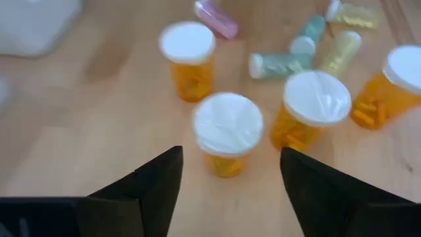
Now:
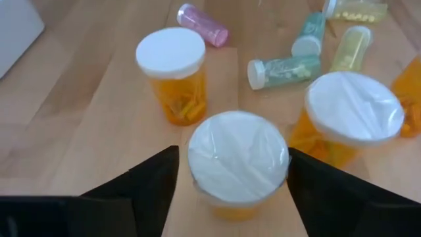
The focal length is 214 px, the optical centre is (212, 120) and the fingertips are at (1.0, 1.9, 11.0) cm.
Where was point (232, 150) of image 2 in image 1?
[225, 120]
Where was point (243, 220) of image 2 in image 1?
[232, 176]
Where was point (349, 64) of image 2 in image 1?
[335, 65]
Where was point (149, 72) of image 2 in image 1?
[169, 57]
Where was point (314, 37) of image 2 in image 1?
[310, 39]
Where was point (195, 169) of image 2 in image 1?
[198, 129]
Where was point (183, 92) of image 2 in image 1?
[194, 76]
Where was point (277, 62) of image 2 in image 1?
[274, 57]
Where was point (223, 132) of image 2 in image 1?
[220, 108]
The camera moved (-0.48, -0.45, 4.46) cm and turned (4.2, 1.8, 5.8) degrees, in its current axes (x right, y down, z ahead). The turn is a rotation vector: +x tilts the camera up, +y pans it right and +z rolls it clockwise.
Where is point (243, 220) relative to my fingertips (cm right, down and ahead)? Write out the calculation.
Match in image 1: (232, 176)
Lens distortion: small
Without the rotation = (232, 176) rotated by (-4.2, -1.8, -5.8) degrees = (232, 191)
Shift in y = 191 - 220 = -29 px
Pixels from centre = 191 - 120 = 71 px
Depth = (focal length × move down - pixels from centre × move ahead) / shift = (214 × (-0.45) - 71 × 4.46) / (-29) = (-96.3 - 316.66) / (-29) = -412.96 / (-29) = 14.2 cm
Right of the camera = (x - centre x) × depth / focal length = (243 - 212) × 14.2 / 214 = 2.1 cm
Down from the camera = (y - centre y) × depth / focal length = (220 - 120) × 14.2 / 214 = 6.6 cm
From the fingertips = (right, down, depth) - fingertips = (2.1, 6.6, 14.2) - (1.0, 1.9, 11.0) = (1.1, 4.7, 3.2) cm
Is that point where the fingertips would close? no
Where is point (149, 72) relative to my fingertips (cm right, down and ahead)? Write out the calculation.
Match in image 1: (169, 57)
Lens distortion: small, but the point shifts too little to triangulate reliably
Depth by eye ≈ 13.3 cm
Right of the camera = (x - centre x) × depth / focal length = (149 - 212) × 13.3 / 214 = -3.9 cm
Down from the camera = (y - centre y) × depth / focal length = (72 - 120) × 13.3 / 214 = -3.0 cm
From the fingertips = (right, down, depth) - fingertips = (-3.9, -3.0, 13.3) - (1.0, 1.9, 11.0) = (-4.9, -4.9, 2.3) cm
Is that point where the fingertips would close? no
